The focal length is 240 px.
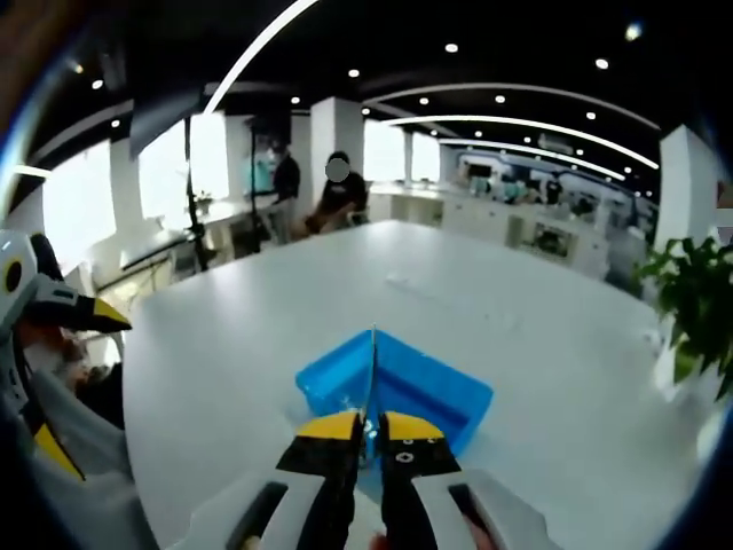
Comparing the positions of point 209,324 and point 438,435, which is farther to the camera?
point 209,324

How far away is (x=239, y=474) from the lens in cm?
15.9

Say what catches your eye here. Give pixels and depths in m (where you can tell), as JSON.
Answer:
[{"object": "tweezers", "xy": [372, 371]}, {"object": "container", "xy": [411, 384], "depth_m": 0.276}]

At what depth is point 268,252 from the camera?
0.746m

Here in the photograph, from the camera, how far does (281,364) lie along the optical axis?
0.308m

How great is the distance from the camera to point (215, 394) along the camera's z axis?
246 millimetres

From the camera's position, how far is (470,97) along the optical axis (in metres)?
2.748

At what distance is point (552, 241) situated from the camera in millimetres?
3246

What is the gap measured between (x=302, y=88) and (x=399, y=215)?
255.3cm

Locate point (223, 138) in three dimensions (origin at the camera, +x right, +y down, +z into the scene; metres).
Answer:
(-2.387, -2.491, 2.819)

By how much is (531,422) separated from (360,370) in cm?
23.4

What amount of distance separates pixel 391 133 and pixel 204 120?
3708 mm

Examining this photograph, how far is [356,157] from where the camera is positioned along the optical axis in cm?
339.0

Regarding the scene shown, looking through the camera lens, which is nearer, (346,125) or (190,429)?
(190,429)

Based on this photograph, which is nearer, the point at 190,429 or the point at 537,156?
the point at 190,429

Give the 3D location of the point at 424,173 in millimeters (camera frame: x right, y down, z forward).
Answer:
(1298, -2769, 5145)

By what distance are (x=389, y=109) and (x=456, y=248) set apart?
4133 mm

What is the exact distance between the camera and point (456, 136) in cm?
470.8
